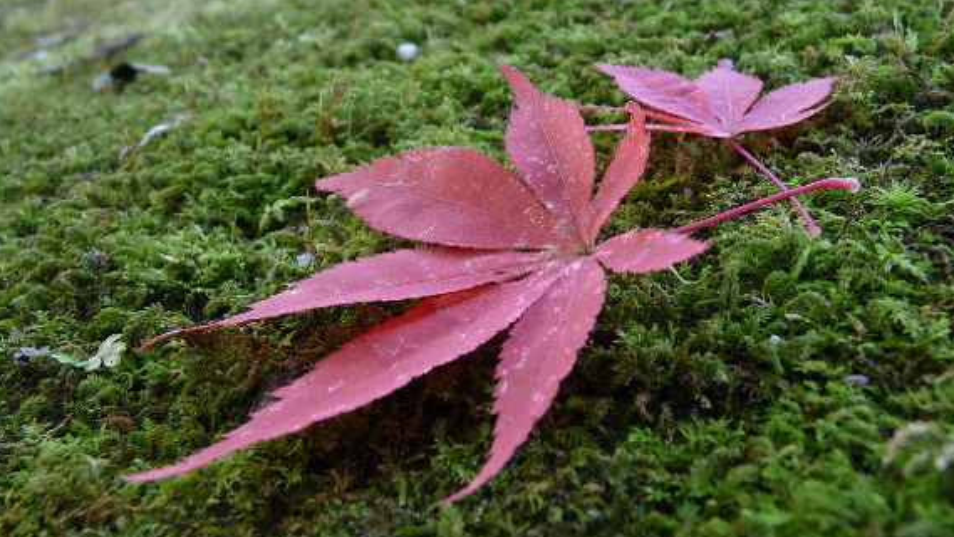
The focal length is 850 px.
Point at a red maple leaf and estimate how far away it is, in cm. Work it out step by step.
Location: (473, 272)
Opposite edges: (126, 479), (840, 182)
Size in pixels = √((840 − 126)² + (479 − 182)²) = 773 px
Real size ≈ 7.6 cm
Distance from the camera = focal length × real size ÷ size in pixels = 850 × 7.6 ÷ 773 = 8.4 cm
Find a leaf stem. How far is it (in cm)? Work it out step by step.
Location: (773, 198)
Opposite edges: (674, 230), (855, 178)
Size in pixels = √((855 − 674)² + (230 − 178)²) = 188 px
Real size ≈ 2.1 cm
Distance from the camera = focal length × real size ÷ size in pixels = 850 × 2.1 ÷ 188 = 9.5 cm
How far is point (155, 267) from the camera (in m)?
0.11
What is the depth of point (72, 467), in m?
0.09
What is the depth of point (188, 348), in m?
0.10
